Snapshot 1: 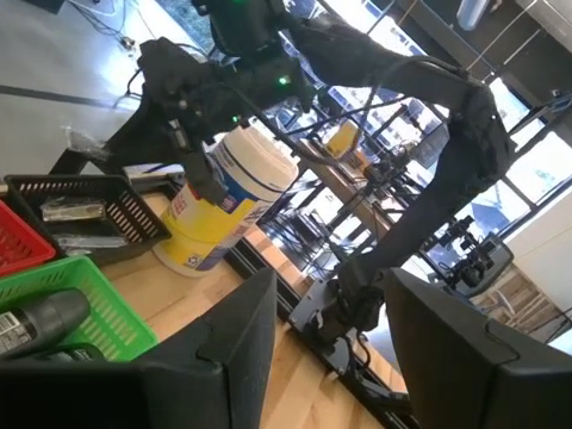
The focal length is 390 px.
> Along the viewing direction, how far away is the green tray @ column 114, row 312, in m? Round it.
0.4
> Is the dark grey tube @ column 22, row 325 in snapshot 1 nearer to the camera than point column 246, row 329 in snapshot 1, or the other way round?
point column 246, row 329 in snapshot 1
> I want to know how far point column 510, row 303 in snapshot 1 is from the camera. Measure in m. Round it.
3.7
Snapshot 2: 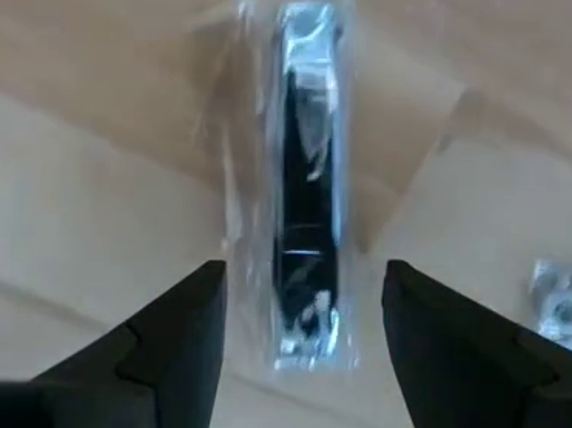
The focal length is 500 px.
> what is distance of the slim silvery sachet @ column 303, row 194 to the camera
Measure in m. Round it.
0.1
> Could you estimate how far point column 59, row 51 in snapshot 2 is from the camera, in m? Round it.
0.1
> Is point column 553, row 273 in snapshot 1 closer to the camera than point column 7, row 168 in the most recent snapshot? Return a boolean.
false
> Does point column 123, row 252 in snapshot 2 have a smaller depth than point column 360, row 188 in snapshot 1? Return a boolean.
true
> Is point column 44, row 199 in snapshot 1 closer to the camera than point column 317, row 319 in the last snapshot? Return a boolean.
false
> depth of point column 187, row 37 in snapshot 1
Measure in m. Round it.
4.2
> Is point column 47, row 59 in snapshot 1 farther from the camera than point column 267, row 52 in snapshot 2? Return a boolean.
true
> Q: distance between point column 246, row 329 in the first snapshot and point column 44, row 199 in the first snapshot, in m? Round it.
0.4
